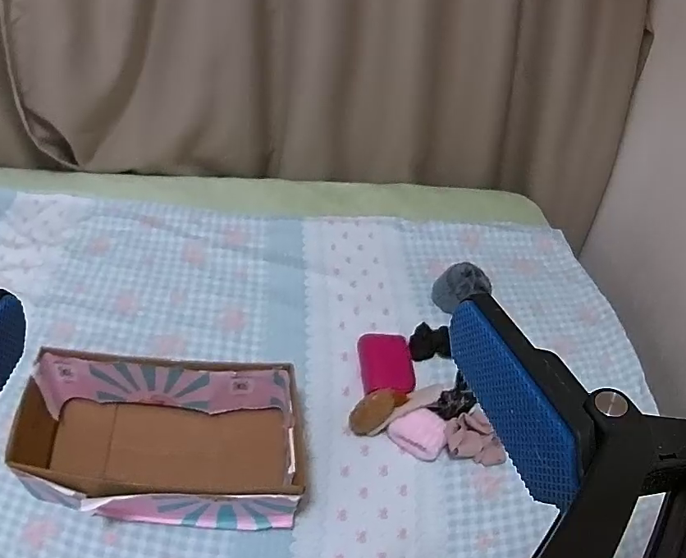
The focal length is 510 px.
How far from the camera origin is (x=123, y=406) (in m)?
0.619

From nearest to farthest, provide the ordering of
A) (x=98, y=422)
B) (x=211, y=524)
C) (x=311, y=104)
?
1. (x=211, y=524)
2. (x=98, y=422)
3. (x=311, y=104)

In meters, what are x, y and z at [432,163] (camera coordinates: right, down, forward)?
(0.209, -0.256, 1.136)

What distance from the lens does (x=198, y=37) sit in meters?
0.845

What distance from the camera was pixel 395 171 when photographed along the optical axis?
3.650ft

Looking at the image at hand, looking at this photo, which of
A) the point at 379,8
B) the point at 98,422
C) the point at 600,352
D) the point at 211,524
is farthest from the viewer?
the point at 379,8

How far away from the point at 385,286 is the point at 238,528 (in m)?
0.469

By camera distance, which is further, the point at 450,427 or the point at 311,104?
the point at 311,104

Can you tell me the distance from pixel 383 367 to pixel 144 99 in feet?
2.320

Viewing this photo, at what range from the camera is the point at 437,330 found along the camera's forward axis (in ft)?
2.498

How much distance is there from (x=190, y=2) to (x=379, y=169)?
542mm

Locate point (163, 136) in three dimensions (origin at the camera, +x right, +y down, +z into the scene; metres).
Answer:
(-0.369, -0.290, 0.968)

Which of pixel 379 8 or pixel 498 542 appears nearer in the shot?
pixel 498 542

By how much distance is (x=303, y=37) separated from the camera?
2.937ft

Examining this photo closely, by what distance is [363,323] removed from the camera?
79.9cm

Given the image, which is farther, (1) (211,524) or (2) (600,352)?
(2) (600,352)

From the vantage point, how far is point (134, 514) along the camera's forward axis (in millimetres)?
500

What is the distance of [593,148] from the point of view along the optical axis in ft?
3.345

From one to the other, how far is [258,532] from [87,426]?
25.8 centimetres

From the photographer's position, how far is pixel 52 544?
461 mm

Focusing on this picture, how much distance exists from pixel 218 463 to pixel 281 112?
73.4cm

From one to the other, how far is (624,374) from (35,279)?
994 millimetres

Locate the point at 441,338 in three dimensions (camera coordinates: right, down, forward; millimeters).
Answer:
(150, 93, 754)
